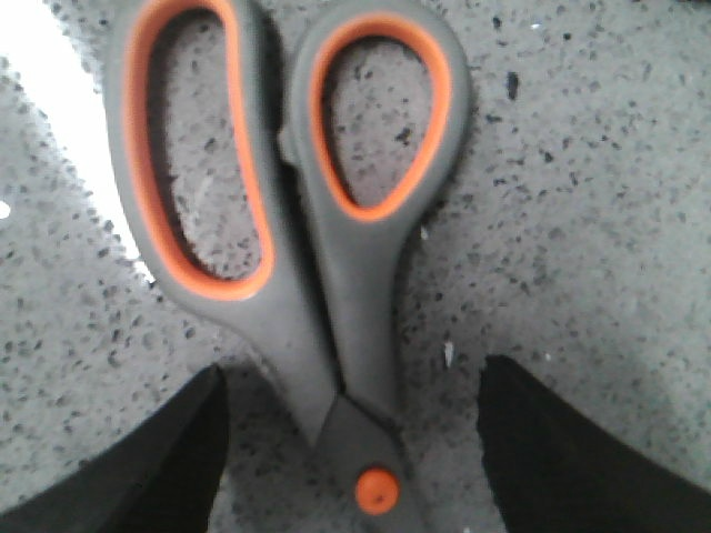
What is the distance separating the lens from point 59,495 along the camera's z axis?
7.0 centimetres

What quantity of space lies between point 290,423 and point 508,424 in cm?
5.6

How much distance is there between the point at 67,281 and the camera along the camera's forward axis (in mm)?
124

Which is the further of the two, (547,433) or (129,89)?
(129,89)

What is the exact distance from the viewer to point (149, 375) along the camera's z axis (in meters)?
0.13

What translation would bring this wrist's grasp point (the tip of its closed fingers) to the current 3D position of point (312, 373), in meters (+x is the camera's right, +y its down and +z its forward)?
(-0.011, -0.005, 0.004)

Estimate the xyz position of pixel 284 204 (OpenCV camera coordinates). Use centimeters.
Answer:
(-1.6, -1.1, 11.8)

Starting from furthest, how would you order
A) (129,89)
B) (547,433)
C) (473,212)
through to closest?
(473,212), (129,89), (547,433)

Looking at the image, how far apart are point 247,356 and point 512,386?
63 millimetres

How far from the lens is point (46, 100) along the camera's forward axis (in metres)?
0.12

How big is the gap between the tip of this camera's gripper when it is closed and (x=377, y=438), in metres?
0.01

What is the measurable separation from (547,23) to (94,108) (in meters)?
0.11

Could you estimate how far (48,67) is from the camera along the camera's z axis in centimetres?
12.0

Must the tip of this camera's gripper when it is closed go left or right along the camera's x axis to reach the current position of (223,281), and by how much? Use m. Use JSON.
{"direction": "left", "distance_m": 0.032}

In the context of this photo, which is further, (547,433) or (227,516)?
(227,516)

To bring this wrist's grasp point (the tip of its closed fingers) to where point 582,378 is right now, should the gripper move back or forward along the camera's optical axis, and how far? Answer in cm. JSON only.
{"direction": "forward", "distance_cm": 2.2}

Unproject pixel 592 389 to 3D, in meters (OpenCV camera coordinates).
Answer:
(0.059, 0.034, 0.140)

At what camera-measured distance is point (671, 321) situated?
141 millimetres

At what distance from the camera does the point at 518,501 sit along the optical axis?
0.316ft

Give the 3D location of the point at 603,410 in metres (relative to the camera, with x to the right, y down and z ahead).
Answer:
(0.063, 0.040, 0.141)

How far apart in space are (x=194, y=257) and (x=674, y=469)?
134 mm

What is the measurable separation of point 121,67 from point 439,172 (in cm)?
7.0

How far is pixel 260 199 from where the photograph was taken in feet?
0.38

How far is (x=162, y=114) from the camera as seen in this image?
0.402 ft

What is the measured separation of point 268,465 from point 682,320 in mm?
111

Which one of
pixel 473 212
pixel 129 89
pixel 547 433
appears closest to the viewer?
pixel 547 433
